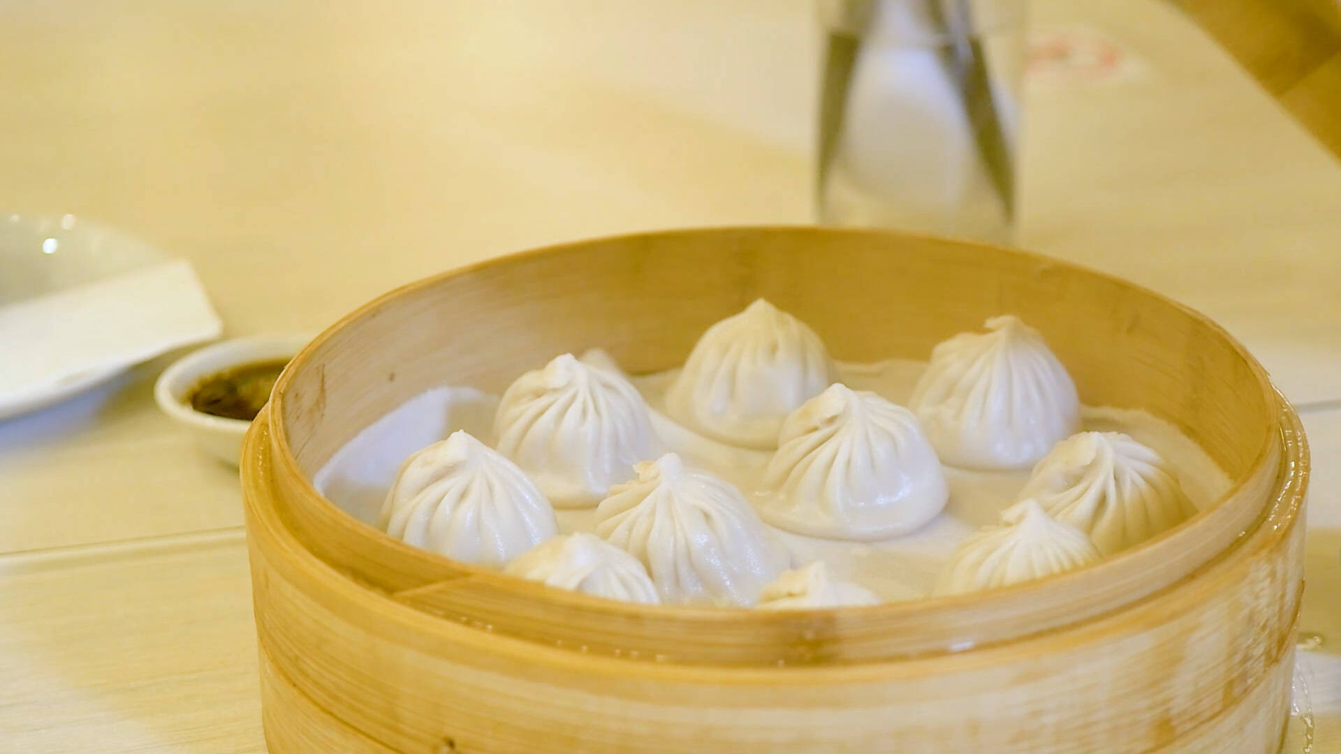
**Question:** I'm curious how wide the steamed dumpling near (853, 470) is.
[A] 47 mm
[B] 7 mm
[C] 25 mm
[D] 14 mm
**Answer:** A

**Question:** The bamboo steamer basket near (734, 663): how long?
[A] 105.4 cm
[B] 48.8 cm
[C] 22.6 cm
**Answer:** C

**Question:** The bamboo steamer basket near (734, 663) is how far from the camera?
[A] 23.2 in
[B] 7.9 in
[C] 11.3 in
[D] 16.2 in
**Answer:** D

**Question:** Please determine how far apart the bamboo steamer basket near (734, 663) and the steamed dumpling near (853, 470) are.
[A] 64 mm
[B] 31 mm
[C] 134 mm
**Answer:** C

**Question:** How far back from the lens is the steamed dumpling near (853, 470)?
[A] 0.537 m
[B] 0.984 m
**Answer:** A

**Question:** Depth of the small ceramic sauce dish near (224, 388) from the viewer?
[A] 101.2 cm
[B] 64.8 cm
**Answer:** B

